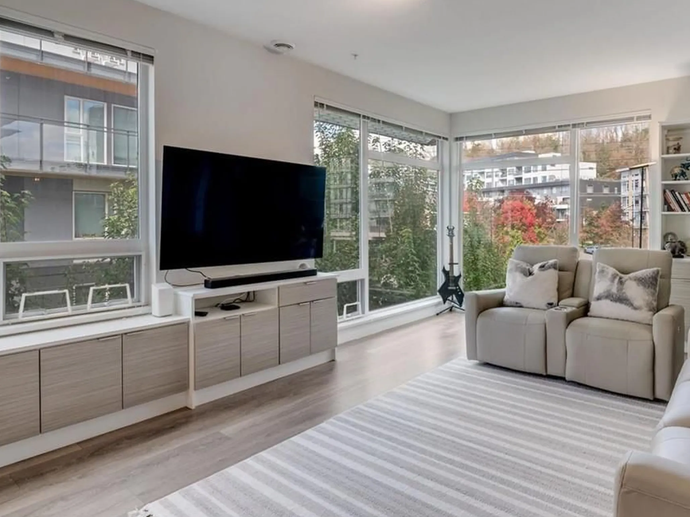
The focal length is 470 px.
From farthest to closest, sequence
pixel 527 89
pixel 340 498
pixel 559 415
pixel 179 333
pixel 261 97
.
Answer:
pixel 527 89, pixel 261 97, pixel 179 333, pixel 559 415, pixel 340 498

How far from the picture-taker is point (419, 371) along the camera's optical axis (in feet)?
12.1

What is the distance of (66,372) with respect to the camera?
272 cm

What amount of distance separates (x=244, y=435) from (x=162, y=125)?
211 cm

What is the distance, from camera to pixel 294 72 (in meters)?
4.15

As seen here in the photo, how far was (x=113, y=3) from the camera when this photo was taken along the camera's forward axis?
10.3 feet

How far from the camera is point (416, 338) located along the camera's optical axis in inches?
186

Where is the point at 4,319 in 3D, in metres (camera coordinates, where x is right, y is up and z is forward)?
(-1.82, -0.32, 2.95)

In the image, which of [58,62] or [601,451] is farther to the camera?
[58,62]

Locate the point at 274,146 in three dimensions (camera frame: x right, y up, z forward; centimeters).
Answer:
(-53, 96, 403)

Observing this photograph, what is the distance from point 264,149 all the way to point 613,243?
12.4ft

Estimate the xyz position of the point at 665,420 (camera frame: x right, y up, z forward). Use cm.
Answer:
(120, -60, 158)

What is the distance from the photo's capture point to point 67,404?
2724 millimetres

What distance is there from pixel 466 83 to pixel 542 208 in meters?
1.80

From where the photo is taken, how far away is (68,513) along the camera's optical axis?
7.06ft

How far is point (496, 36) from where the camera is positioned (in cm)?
337

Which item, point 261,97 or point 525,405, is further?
point 261,97

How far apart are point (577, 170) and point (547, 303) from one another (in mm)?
2276

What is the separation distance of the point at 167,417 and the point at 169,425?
14 cm

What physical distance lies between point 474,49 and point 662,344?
2.67m

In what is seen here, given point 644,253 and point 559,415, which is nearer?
point 559,415

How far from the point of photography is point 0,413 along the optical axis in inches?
99.4

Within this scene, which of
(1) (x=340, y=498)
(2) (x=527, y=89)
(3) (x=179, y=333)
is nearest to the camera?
(1) (x=340, y=498)
